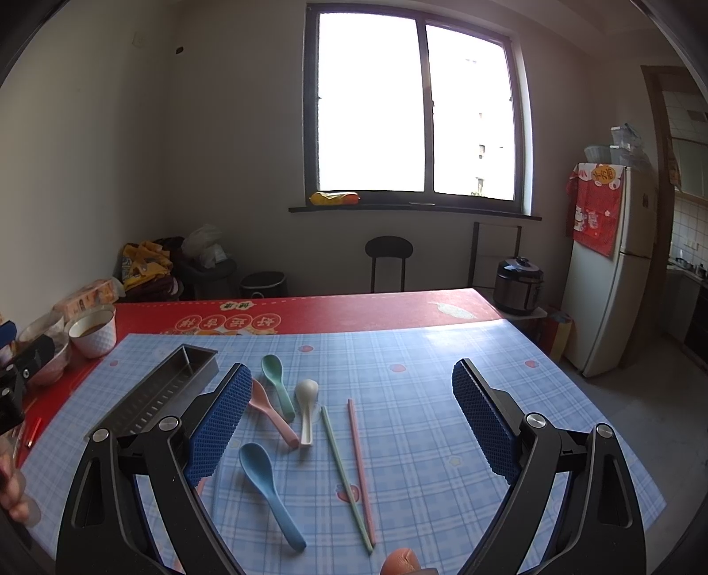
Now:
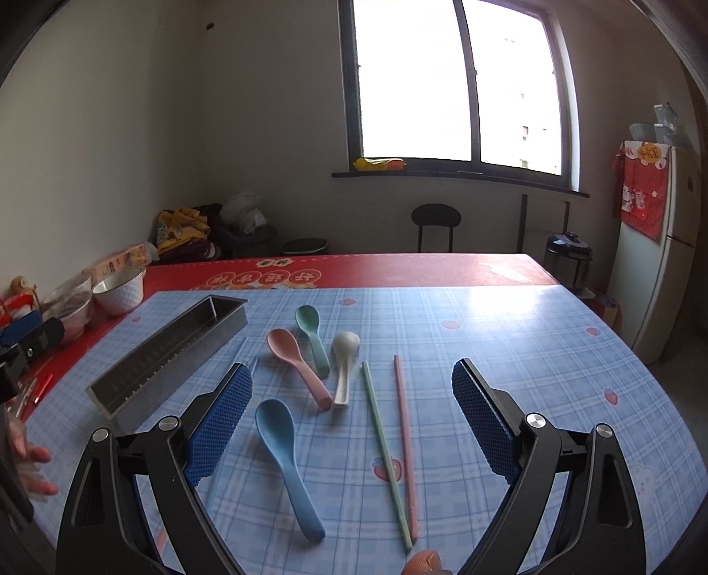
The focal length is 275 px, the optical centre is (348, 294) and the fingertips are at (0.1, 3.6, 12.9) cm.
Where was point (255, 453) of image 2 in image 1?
[242, 487]
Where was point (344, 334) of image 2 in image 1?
[304, 382]
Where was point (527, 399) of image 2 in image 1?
[463, 432]
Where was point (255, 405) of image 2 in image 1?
[237, 448]
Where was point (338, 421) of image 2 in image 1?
[305, 458]
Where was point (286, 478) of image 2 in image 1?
[271, 504]
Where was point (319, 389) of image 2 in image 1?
[287, 432]
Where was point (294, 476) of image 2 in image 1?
[277, 502]
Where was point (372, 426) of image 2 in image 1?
[333, 460]
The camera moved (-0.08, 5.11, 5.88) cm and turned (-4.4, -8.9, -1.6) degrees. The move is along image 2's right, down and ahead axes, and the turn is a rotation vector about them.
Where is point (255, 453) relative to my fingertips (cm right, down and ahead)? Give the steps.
Match in image 1: (242, 487)
Lens distortion: too large to triangulate
Depth: about 21.6 cm
Right of the camera: about -8.8 cm
Down from the camera: about 15.0 cm
Offset = (right, down, depth) - fingertips = (-8.8, 15.0, 21.6) - (0.1, 3.6, 12.9) = (-8.9, 11.4, 8.7) cm
Between the fingers? no
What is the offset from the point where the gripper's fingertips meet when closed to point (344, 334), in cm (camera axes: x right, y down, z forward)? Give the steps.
Match in image 1: (304, 382)
Lens distortion: too large to triangulate
Depth: about 36.2 cm
Right of the camera: about -0.6 cm
Down from the camera: about 5.4 cm
Offset = (right, down, depth) - fingertips = (-0.6, 5.4, 36.2) - (0.1, 3.6, 12.9) = (-0.7, 1.8, 23.3) cm
Between the fingers? no
